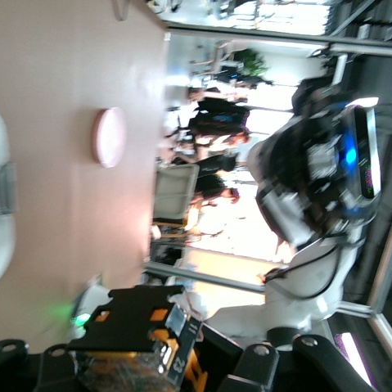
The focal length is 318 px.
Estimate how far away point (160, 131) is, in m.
1.581
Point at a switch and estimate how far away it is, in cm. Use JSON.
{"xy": [143, 360], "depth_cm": 8.8}
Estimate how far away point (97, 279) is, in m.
1.103
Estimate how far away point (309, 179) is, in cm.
29.6
